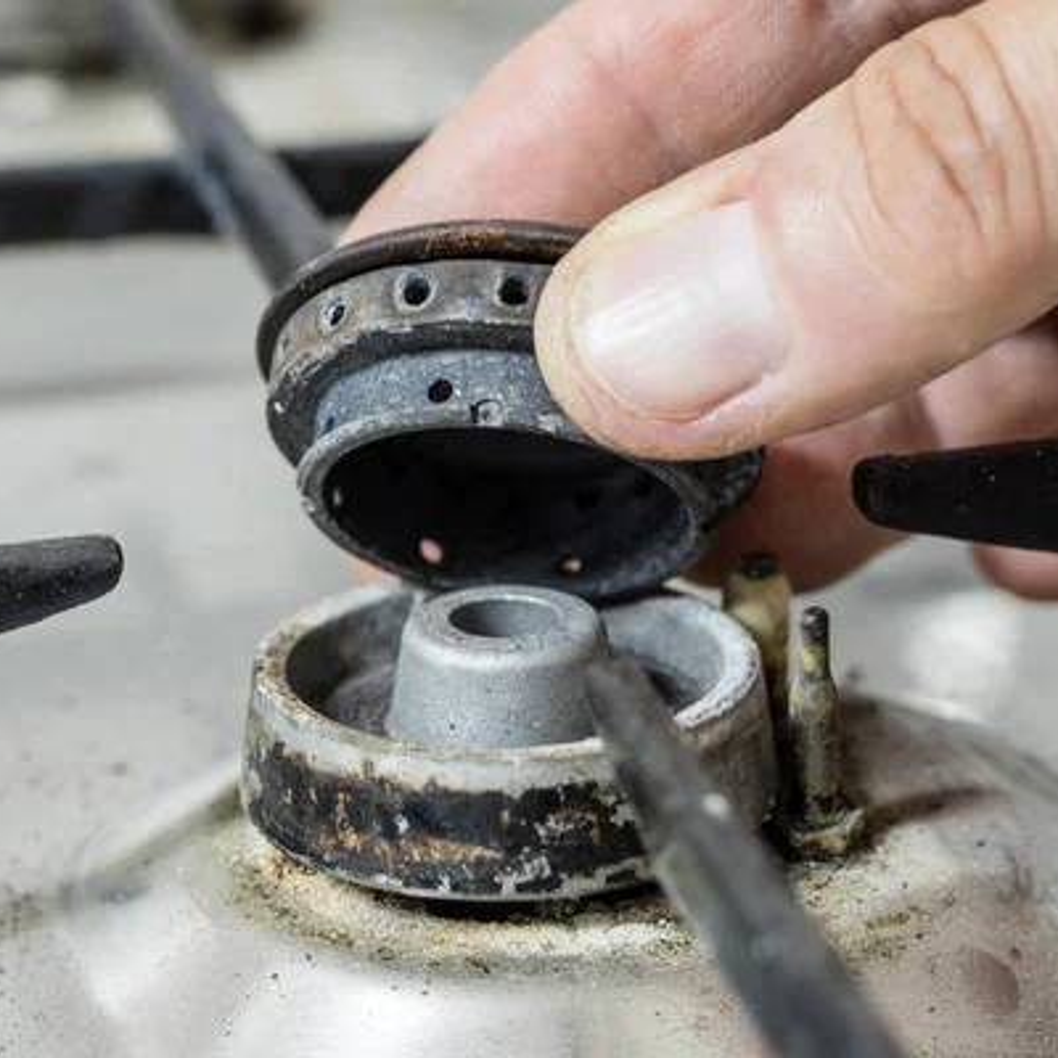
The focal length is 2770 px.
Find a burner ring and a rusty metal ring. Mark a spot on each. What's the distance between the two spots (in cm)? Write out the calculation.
Burner ring: at (480, 786), depth: about 20.8 cm
Rusty metal ring: at (413, 252), depth: about 20.9 cm
Difference in the image plane: about 4.1 cm
Depth difference = 20.9 - 20.8 = 0.1 cm
Straight-line distance = sqrt(difference in the image plane^2 + depth difference^2) = sqrt(4.1^2 + 0.1^2) = 4.1 cm
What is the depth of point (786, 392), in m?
0.217
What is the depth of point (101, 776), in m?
0.256
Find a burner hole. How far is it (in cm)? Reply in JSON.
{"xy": [506, 617], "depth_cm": 22.9}
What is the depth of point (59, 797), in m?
0.252
